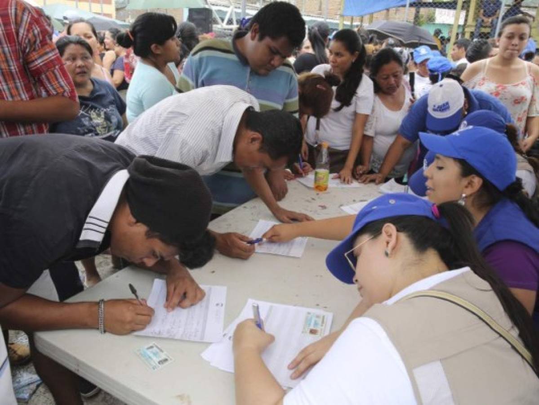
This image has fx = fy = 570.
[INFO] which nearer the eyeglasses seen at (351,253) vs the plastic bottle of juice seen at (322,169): eyeglasses
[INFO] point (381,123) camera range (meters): 2.67
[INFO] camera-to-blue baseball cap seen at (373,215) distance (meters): 1.19
